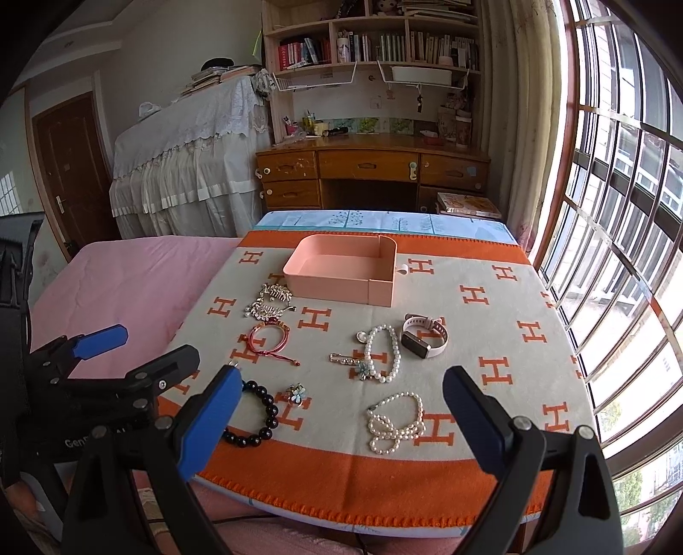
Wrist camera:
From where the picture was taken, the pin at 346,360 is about 330 mm away.
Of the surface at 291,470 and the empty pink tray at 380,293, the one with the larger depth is the empty pink tray at 380,293.
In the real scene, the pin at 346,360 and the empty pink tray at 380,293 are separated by 115 mm, point to point.
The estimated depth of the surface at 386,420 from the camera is 267 mm.
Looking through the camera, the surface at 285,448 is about 249 mm away.
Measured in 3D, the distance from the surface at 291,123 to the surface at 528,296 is 1608 mm.
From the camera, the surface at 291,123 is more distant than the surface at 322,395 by 1079 mm.
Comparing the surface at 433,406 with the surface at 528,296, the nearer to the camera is the surface at 433,406.
